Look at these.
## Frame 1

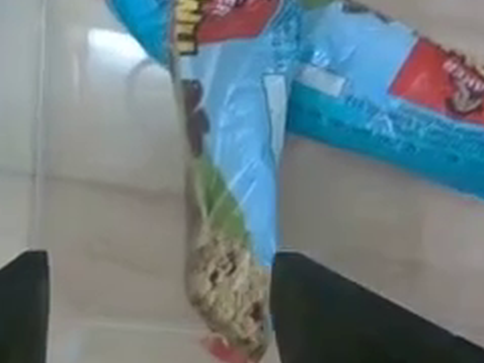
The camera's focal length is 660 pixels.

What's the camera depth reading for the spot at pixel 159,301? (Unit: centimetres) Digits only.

19.3

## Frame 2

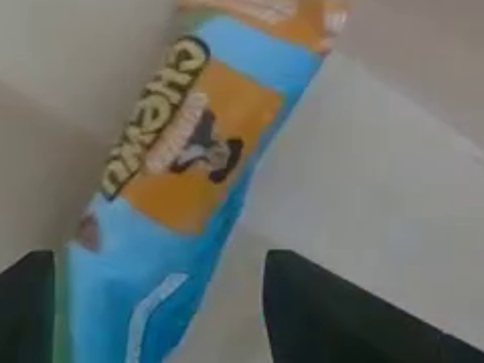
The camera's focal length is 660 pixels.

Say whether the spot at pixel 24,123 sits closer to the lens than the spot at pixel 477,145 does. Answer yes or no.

yes

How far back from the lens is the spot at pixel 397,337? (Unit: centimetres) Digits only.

8.1

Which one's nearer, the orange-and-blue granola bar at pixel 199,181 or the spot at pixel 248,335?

orange-and-blue granola bar at pixel 199,181

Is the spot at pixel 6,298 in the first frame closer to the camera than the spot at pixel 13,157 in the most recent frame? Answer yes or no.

yes

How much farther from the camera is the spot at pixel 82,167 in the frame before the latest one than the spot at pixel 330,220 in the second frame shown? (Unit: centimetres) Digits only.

2.8

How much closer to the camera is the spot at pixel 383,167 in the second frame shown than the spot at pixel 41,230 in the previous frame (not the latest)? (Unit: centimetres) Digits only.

2.9

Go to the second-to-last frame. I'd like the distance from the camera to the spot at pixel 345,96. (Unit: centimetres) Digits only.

17.1

